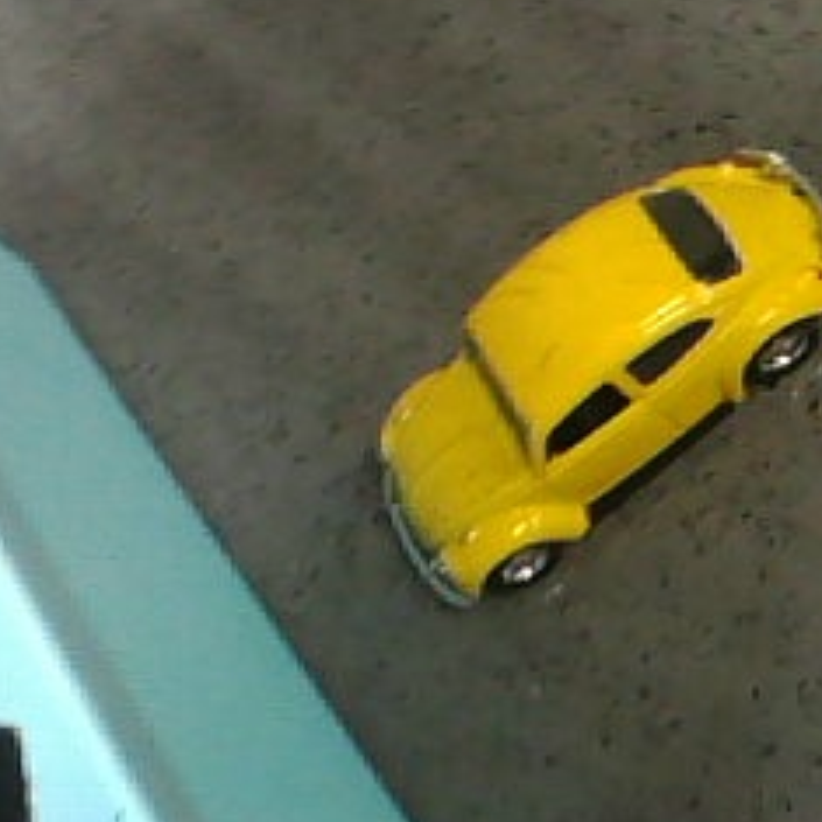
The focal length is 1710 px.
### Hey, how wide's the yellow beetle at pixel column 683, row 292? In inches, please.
1.9 in

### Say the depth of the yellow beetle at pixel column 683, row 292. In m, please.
0.323 m

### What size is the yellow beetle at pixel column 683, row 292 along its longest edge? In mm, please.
112 mm

